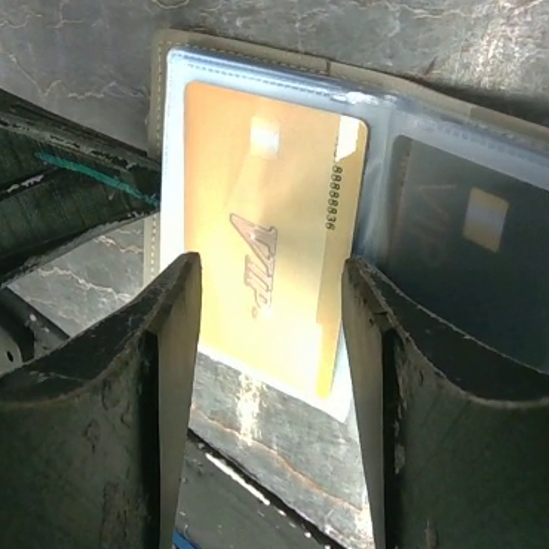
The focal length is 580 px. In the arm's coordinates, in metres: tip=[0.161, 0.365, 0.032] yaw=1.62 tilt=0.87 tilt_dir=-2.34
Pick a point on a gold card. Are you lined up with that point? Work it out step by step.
Gold card: at (272, 165)
Spot straight below the gripper: (294, 256)
Gap right in the image ≈ -0.006 m
Gap up in the image ≈ 0.025 m
Image right, in the arm's axes = (cos(yaw), sin(yaw)) = (cos(1.62), sin(1.62)) = (-0.049, 0.999)
Image up, in the arm's axes = (-sin(yaw), cos(yaw)) = (-0.999, -0.049)
Move = gap right · image right + gap up · image up = -0.006 · (-0.049, 0.999) + 0.025 · (-0.999, -0.049) = (-0.025, -0.007) m
Target = tip + move = (0.161, 0.365) + (-0.025, -0.007) = (0.136, 0.358) m
Length of the move = √((-0.025)² + (-0.007)²) = 0.026 m
Lined up (within 0.02 m)? 0.026 ≥ 0.02, so no
